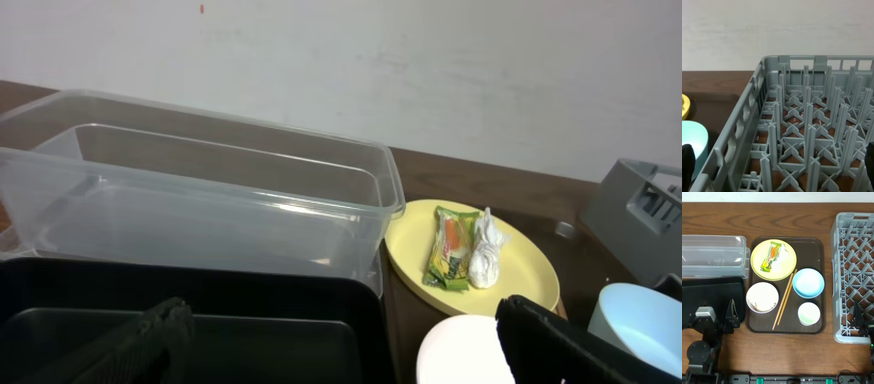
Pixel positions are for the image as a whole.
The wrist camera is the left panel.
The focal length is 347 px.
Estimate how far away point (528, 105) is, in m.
0.593
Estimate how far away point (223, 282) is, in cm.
26.1
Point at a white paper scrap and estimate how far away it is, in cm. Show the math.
Location: (487, 259)
Opposite edges: (473, 246), (500, 250)
Size in the image = sqrt((500 - 473)^2 + (250 - 246)^2) = 27 px
Real size ≈ 2.7 cm
Distance = focal length * real size / size in the image = 347 * 2.7 / 27 = 34.7 cm
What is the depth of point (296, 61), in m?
0.554
